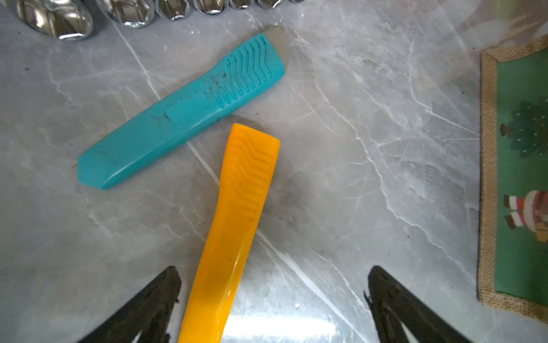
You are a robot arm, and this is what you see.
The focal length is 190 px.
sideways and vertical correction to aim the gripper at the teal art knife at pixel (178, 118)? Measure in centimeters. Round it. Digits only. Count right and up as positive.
(-6, +6)
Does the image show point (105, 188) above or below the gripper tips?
above
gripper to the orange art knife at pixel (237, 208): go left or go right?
left
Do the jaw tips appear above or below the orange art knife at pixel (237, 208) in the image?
below
